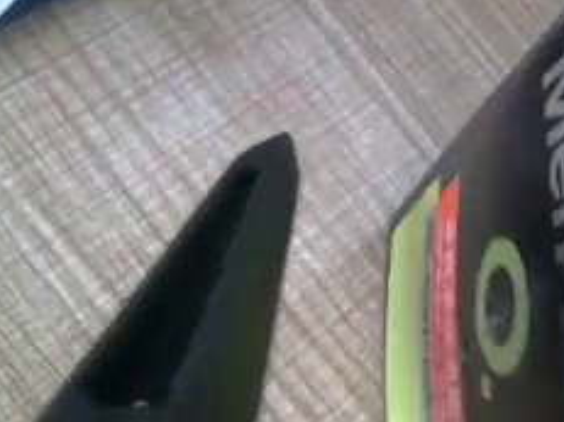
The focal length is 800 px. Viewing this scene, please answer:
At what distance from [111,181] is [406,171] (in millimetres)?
54

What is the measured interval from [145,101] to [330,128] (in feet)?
0.113

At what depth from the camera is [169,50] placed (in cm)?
15.9

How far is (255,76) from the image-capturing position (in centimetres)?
16.0

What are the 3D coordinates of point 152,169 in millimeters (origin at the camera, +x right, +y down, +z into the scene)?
(-22, -8, 153)

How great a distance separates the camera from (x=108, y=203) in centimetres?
15.1

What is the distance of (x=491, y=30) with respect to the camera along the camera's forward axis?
0.169 metres

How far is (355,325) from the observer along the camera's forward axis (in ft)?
0.490

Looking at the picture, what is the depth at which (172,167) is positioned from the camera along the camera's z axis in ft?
0.504

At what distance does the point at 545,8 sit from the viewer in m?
0.172

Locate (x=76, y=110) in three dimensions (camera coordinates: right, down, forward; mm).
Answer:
(-35, -18, 154)

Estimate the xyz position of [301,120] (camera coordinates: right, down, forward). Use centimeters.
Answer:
(0.4, -1.8, 15.9)

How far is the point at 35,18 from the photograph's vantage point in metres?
0.158

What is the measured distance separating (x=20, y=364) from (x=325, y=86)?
73mm

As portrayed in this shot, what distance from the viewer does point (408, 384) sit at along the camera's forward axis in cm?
12.9
